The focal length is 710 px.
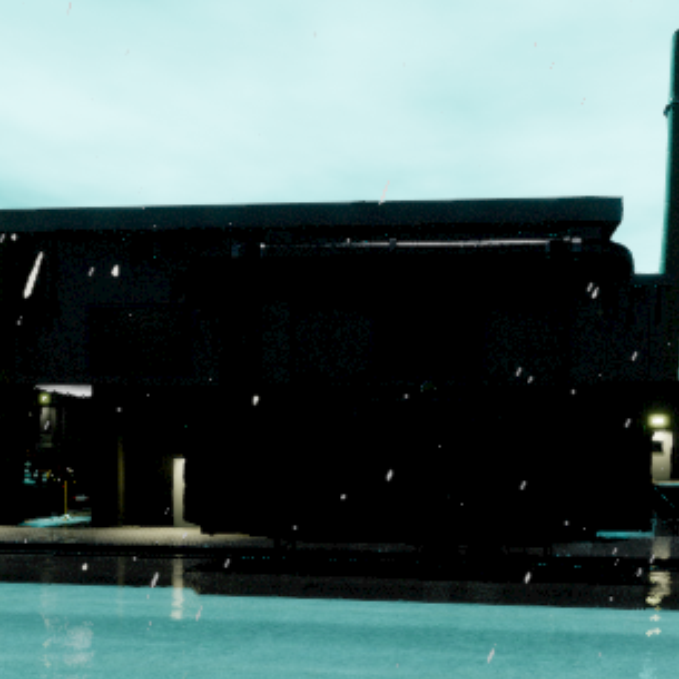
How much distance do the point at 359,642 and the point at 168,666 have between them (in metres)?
2.87

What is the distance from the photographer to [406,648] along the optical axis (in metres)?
9.92

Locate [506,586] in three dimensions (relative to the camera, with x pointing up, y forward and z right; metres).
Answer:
(-5.55, 14.78, 3.71)

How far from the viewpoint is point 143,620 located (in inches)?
468

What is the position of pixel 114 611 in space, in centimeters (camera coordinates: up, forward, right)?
(-504, 1260, -408)

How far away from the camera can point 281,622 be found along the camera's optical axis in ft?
38.2

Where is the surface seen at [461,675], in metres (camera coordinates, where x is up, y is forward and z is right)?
(-4.47, 8.62, 1.61)

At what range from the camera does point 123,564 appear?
58.9 feet

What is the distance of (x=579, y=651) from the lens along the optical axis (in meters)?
9.70

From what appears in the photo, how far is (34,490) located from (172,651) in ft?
69.5

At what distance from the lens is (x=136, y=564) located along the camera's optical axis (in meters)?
18.0

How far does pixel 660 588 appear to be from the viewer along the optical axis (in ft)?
47.4

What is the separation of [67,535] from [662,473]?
27881mm

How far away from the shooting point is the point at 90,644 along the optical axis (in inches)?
407

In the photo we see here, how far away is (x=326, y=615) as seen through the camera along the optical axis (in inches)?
477
